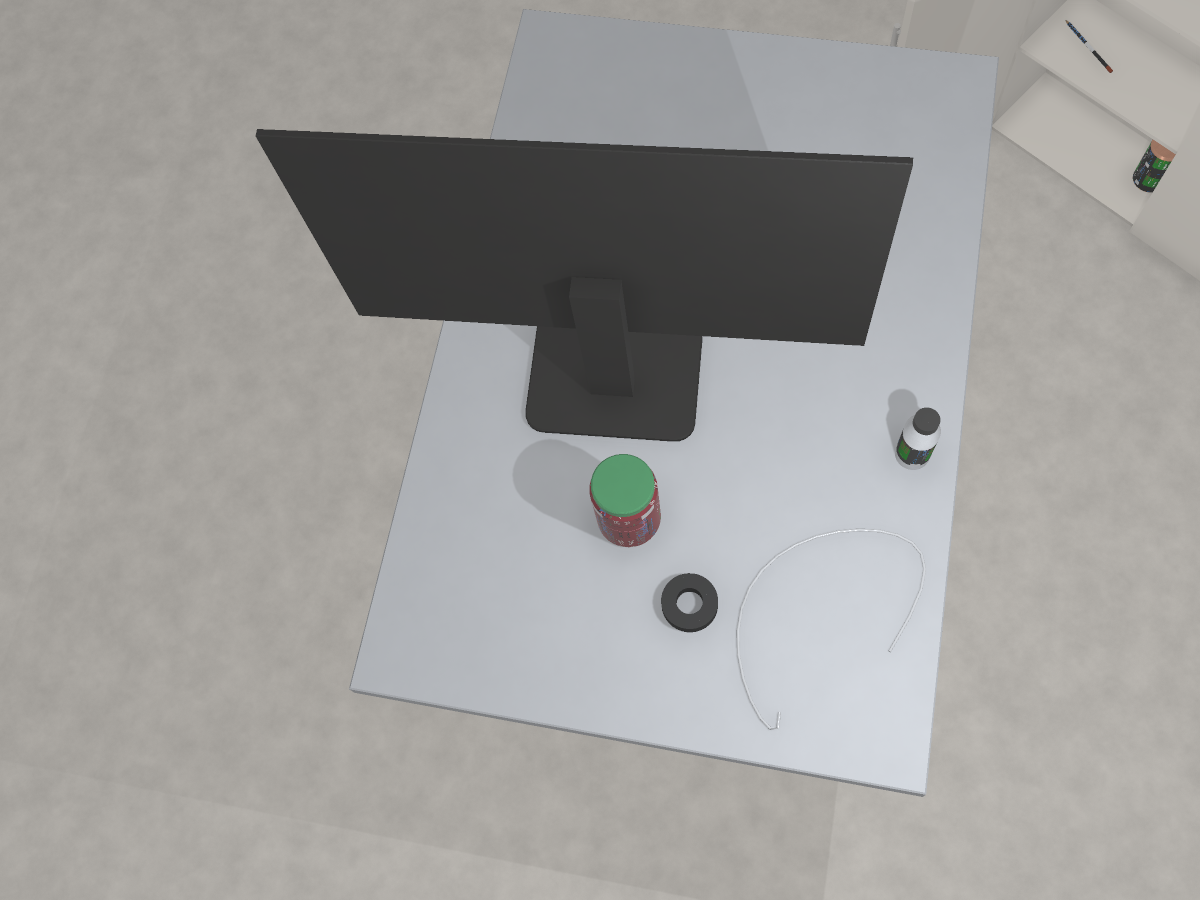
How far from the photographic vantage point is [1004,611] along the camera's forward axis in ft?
7.58

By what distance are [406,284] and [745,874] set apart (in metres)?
1.28

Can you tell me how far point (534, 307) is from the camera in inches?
57.55

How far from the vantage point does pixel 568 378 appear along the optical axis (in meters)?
1.63

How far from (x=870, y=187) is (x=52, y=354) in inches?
81.38

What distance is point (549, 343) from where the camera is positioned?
5.419 ft

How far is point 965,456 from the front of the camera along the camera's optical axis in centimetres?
242.0

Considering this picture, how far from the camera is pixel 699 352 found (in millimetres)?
1630

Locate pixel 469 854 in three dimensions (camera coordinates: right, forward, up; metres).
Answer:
(-0.233, 2.235, -0.721)

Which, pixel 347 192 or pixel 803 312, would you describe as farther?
pixel 803 312

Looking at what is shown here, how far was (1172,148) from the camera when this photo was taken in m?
2.32

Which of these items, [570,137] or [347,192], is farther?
[570,137]

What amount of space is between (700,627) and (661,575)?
0.09 meters

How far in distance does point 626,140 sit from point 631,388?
1.307ft

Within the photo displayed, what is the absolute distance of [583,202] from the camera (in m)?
1.23

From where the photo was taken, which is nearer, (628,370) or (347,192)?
(347,192)

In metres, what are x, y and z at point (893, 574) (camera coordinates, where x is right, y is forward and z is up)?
(0.355, 1.517, -0.151)

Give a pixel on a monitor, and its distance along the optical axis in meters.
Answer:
(601, 254), 1.327 meters
